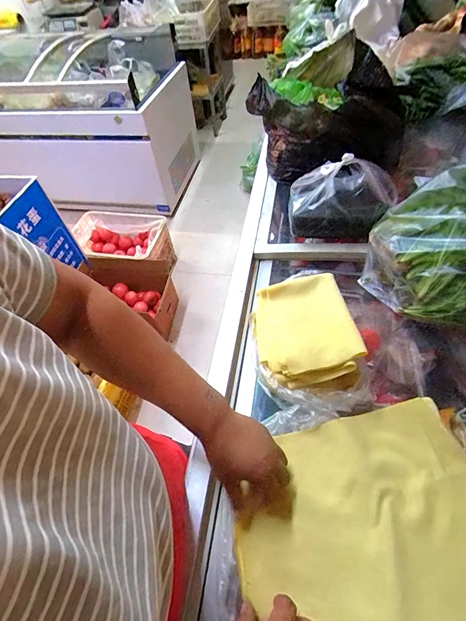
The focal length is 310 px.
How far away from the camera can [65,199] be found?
2514 millimetres

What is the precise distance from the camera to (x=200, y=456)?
48.7 centimetres

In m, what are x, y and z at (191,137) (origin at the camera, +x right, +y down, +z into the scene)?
(-0.348, -1.446, 2.600)

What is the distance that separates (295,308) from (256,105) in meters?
0.606

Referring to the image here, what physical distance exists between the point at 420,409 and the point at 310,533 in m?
0.250

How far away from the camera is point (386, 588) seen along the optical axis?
14.94 inches

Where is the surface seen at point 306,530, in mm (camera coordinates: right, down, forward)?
(101, 303, 427)

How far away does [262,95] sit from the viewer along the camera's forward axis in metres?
0.801

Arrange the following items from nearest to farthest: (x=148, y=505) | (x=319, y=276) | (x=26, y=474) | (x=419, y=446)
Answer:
(x=26, y=474) → (x=148, y=505) → (x=419, y=446) → (x=319, y=276)

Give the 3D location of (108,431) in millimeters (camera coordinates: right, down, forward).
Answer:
(-111, 108, 278)

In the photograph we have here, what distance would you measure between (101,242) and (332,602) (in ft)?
6.618

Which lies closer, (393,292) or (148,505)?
(148,505)

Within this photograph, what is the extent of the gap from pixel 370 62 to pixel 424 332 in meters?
0.732

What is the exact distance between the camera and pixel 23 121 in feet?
6.628

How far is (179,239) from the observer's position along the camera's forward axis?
2338mm

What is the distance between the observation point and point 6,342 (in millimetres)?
215

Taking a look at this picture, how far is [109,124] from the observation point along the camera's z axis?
1887mm

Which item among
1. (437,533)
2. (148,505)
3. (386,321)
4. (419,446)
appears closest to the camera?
(148,505)

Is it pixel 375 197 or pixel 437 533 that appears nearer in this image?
pixel 437 533

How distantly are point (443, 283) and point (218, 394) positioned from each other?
44.7cm

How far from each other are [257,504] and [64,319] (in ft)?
1.155

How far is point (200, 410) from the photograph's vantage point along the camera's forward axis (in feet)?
1.351

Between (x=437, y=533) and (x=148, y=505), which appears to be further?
(x=437, y=533)
